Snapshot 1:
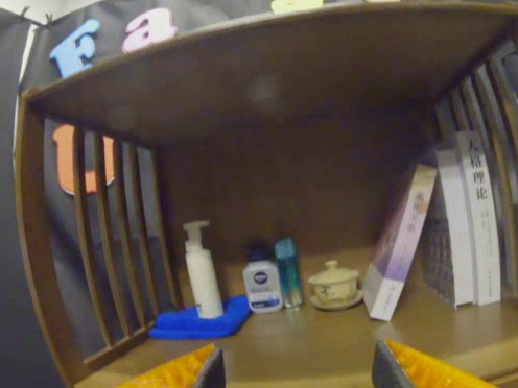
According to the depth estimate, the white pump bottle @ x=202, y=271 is 52.8 cm from the camera.
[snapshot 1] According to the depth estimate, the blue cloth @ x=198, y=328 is 45.2 cm from the camera.
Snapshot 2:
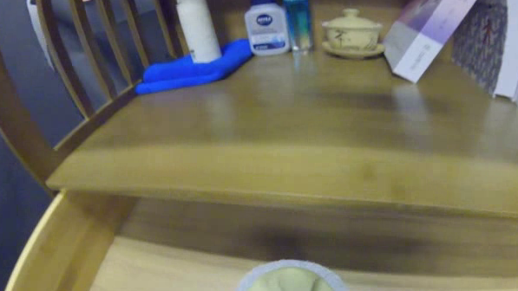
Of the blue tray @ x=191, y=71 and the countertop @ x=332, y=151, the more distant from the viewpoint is the blue tray.
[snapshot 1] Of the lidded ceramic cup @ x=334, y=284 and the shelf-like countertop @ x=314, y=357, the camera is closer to the shelf-like countertop.
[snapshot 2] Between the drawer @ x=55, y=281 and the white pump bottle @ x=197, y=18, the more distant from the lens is the white pump bottle.
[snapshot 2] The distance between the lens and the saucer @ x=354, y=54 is 33.8 cm.
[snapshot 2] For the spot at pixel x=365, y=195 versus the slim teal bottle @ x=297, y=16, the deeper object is the slim teal bottle @ x=297, y=16.
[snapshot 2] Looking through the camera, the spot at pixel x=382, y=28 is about 36.2 cm away.
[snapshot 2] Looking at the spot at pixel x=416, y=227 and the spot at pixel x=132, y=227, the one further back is the spot at pixel x=132, y=227.
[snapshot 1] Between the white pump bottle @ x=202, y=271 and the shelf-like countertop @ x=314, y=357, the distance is 25.8 cm.
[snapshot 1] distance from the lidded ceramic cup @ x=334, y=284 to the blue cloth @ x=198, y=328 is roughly 21.7 cm
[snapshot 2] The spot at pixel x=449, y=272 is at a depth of 18.3 cm.
